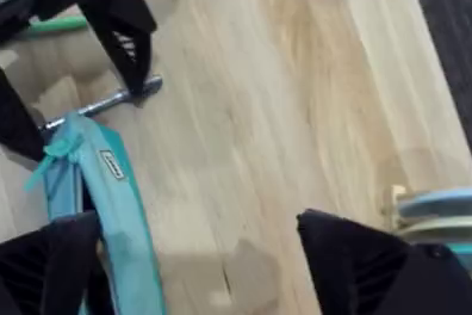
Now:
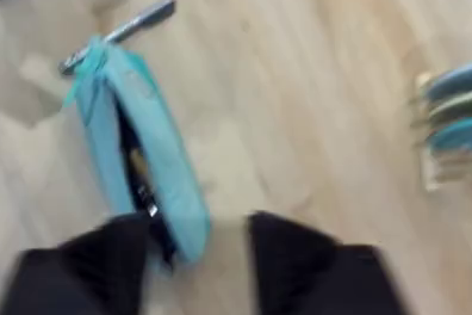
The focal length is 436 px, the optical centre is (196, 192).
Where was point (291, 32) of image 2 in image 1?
[274, 126]
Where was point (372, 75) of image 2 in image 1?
[349, 179]
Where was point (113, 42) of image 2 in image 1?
[91, 113]
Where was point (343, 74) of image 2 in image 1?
[321, 175]
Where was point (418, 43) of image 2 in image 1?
[396, 153]
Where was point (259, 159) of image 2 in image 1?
[228, 252]
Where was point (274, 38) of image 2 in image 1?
[257, 130]
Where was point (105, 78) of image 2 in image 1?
[76, 161]
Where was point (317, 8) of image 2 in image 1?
[302, 106]
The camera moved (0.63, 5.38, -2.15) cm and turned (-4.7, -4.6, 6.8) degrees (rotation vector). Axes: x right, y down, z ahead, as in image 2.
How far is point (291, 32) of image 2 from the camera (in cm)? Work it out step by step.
Match in image 1: (274, 126)
Lens distortion: small
Without the rotation = (274, 126) rotated by (4.7, 4.6, -6.8) degrees = (301, 76)
Disparity in y = 76 - 32 = 44 px
Pixels from centre = 76 - 192 = -116 px
Depth = (focal length * move down - pixels from centre * move ahead) / disparity = (436 * 5.38 - (-116) * (-2.15)) / 44 = (2345.68 - 249.4) / 44 = 2096.28 / 44 = 47.6 cm
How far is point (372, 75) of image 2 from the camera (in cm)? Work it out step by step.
Match in image 1: (349, 179)
Lens distortion: small
Without the rotation = (349, 179) rotated by (4.7, 4.6, -6.8) degrees = (386, 121)
Disparity in y = 121 - 75 = 46 px
Pixels from centre = 121 - 192 = -71 px
Depth = (focal length * move down - pixels from centre * move ahead) / disparity = (436 * 5.38 - (-71) * (-2.15)) / 46 = (2345.68 - 152.65) / 46 = 2193.03 / 46 = 47.7 cm
